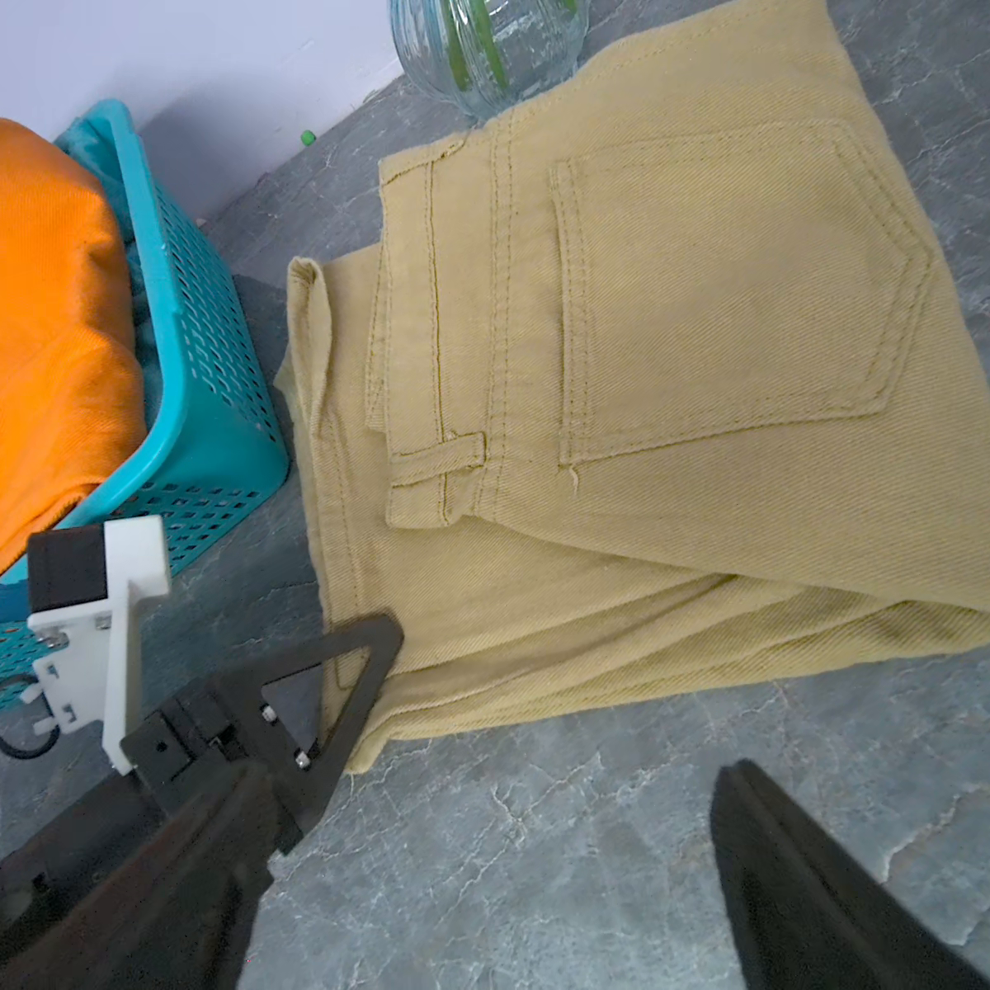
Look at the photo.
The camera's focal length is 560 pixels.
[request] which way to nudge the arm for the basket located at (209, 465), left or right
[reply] Left.
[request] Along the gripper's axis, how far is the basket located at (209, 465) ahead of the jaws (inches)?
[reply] ~7.1 inches.
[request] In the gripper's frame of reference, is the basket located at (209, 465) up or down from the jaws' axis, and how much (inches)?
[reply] Down: 0.9 inches.
